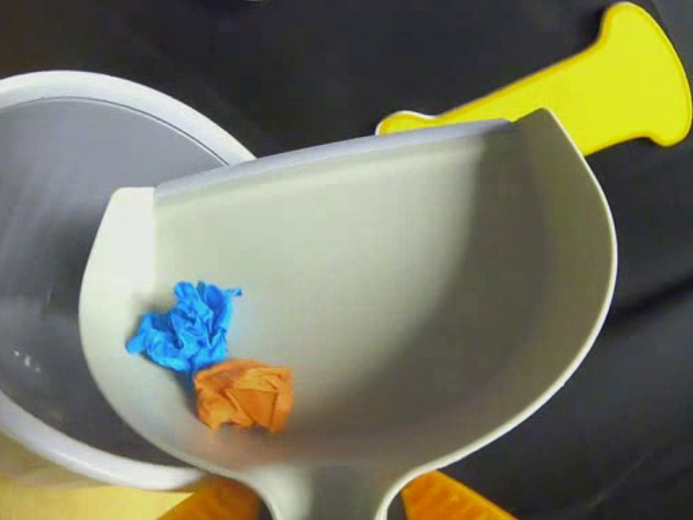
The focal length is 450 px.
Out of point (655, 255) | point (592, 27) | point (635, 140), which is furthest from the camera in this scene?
point (655, 255)

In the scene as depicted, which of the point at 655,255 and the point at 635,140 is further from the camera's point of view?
the point at 655,255

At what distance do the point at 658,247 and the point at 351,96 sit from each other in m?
0.400

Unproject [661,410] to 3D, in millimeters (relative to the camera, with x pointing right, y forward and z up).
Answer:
(482, 492, -254)

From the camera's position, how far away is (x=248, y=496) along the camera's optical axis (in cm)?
10.6

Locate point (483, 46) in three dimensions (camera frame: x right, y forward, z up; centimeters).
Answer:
(10.7, 28.3, 18.5)

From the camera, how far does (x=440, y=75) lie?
307 mm

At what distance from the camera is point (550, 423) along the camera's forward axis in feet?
1.736

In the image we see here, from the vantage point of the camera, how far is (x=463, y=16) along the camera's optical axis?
26.6 cm

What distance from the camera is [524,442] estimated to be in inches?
21.06

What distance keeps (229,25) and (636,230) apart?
46.2cm

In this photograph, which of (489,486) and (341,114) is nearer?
(341,114)

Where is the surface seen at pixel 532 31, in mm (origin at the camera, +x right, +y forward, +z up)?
(144, 266, 198)

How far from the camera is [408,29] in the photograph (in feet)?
0.918

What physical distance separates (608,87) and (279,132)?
0.289 meters

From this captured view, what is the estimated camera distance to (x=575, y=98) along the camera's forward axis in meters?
0.302

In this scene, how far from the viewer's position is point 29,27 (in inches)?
10.29

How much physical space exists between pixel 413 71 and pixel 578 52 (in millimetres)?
138

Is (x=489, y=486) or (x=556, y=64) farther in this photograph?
(x=489, y=486)

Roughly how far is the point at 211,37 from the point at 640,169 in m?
0.409

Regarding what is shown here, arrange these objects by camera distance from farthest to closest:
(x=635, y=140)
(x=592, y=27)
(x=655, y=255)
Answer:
1. (x=655, y=255)
2. (x=635, y=140)
3. (x=592, y=27)

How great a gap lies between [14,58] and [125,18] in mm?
141

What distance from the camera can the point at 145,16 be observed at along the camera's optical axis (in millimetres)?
272
